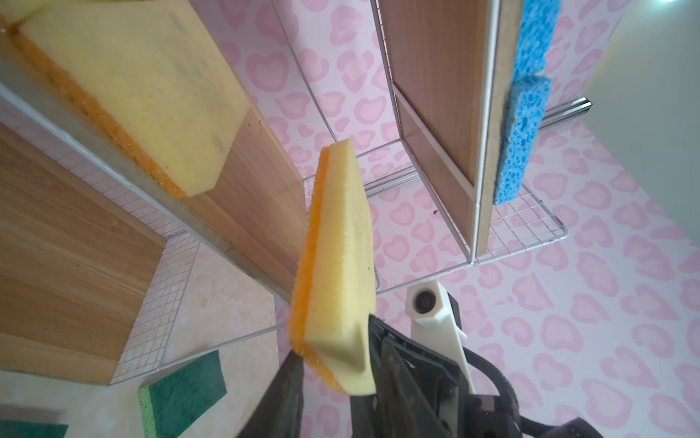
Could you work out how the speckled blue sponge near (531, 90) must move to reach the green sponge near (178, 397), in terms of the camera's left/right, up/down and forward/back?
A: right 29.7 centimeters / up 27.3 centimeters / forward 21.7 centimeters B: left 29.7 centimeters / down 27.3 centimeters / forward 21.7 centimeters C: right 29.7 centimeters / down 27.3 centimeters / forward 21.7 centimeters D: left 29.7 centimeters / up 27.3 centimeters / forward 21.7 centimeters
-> B
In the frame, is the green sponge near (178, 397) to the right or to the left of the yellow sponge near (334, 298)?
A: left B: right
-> A
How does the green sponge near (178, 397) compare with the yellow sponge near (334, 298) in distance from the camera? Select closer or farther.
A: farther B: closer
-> A
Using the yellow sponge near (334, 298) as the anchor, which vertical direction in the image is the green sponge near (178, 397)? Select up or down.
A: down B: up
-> A
